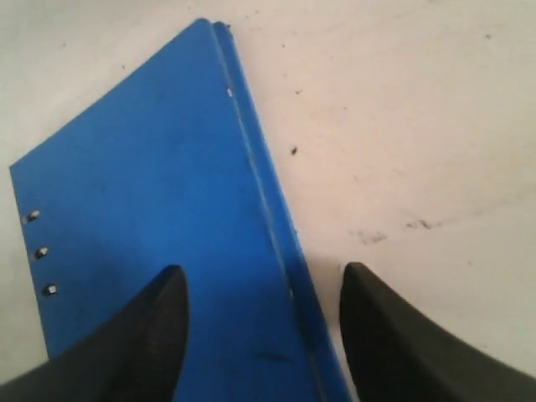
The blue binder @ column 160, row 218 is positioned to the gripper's left.
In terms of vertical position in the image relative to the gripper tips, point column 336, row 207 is further up.
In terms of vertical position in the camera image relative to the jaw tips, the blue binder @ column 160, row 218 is further up.
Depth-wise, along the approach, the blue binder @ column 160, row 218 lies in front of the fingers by 4.9 cm.
